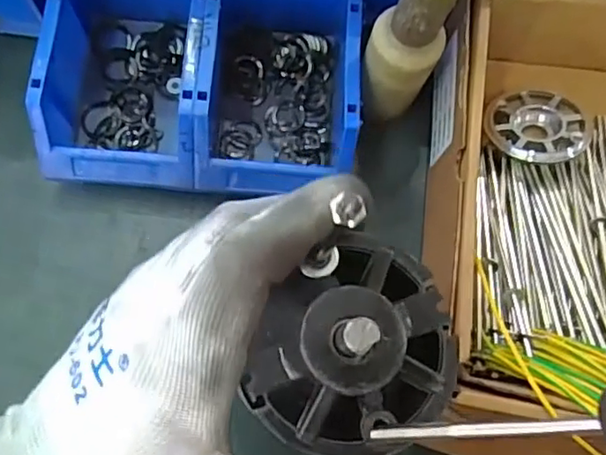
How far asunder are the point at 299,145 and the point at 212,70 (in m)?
0.096

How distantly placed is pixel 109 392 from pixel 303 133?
0.314 m

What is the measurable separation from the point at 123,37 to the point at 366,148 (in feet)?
0.696

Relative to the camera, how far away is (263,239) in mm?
172

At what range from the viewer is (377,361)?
0.606 ft

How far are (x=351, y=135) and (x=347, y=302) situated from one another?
218 millimetres

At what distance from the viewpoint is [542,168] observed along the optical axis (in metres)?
0.438

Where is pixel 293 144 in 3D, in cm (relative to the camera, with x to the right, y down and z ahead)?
(-0.7, -6.3, 45.4)

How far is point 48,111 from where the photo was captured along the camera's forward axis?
1.273 ft

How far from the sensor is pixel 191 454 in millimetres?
175

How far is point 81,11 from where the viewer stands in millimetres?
449

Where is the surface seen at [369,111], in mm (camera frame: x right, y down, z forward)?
(51, -90, 463)

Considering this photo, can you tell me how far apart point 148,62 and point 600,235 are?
0.355m

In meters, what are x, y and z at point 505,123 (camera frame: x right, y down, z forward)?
(0.147, -0.077, 0.444)

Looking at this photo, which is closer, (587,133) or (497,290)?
(497,290)

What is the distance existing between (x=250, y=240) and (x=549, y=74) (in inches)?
14.93

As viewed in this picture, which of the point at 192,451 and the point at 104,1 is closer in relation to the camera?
the point at 192,451

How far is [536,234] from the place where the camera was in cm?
42.5

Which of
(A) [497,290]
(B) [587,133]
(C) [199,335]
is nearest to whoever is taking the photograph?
(C) [199,335]

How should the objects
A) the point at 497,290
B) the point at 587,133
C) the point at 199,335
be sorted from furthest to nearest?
the point at 587,133 > the point at 497,290 > the point at 199,335

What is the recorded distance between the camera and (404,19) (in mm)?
355

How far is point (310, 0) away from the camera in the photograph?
0.462m

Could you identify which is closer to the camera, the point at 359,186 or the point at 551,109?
the point at 359,186
